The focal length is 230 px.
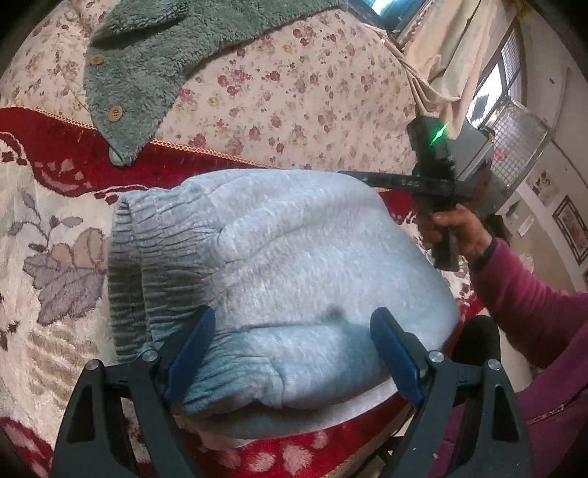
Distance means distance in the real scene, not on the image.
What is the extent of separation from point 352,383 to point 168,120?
428 mm

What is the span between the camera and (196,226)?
109 millimetres

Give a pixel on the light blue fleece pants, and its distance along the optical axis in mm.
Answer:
(279, 257), 127 mm

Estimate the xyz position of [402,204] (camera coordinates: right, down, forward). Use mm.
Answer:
(380, -149, 711)

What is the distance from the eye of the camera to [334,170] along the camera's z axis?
1.850ft

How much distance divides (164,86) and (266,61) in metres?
0.228

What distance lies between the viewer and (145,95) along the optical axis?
23.7 centimetres

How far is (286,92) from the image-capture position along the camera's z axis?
1.347 ft

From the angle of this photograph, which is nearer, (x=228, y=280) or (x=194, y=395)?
(x=194, y=395)

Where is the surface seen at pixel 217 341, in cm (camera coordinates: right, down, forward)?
(-3.8, 4.7, 10.0)

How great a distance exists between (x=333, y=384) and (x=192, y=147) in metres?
0.402

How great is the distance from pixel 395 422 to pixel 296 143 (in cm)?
54.2

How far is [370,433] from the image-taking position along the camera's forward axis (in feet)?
0.559

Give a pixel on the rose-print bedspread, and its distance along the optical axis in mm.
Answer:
[294, 92], 421 mm

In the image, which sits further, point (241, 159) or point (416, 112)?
point (416, 112)

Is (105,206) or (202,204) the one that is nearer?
(202,204)

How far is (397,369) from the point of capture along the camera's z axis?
3.01 inches

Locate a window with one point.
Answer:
(493, 74)

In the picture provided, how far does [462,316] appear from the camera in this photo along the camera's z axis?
1.370 feet

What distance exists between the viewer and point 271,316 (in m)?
0.116
